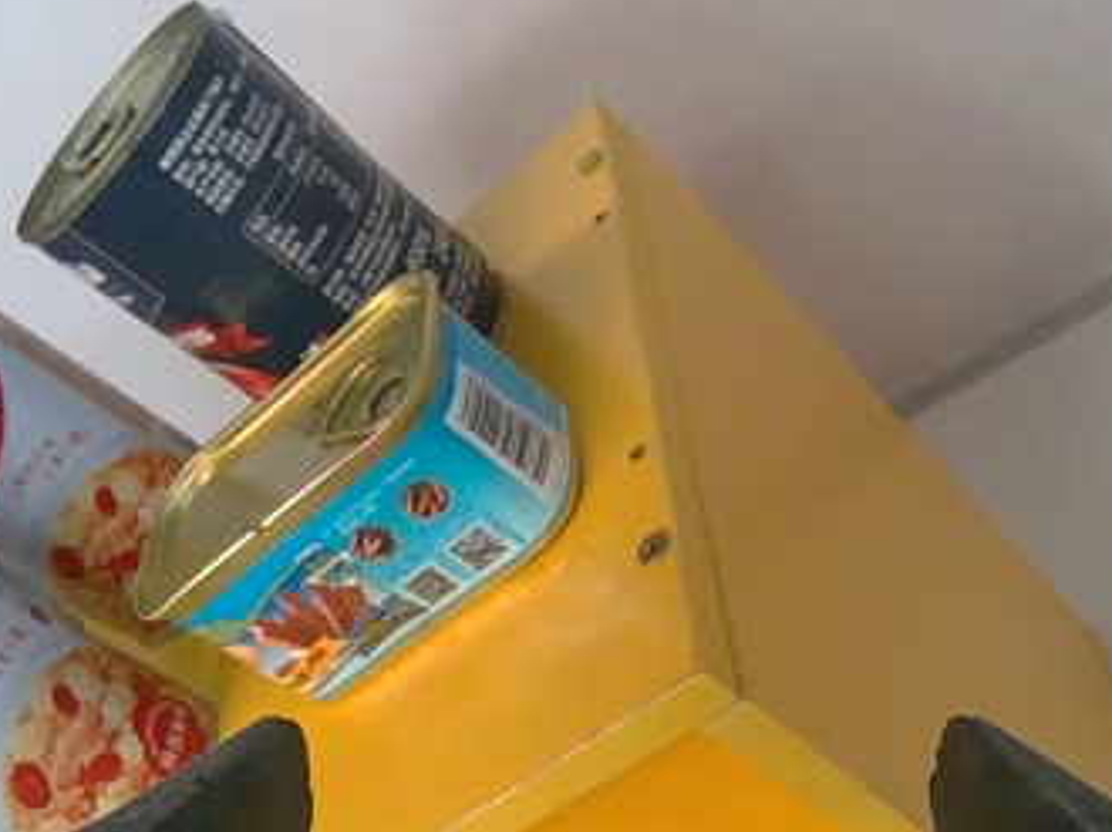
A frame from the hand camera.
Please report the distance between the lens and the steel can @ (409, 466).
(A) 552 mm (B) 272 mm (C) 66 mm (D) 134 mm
B
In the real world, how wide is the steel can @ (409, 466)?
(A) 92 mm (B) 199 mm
A
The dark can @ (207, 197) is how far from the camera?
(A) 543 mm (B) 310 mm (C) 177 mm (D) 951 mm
B
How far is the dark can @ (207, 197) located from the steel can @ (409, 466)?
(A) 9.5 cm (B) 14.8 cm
A
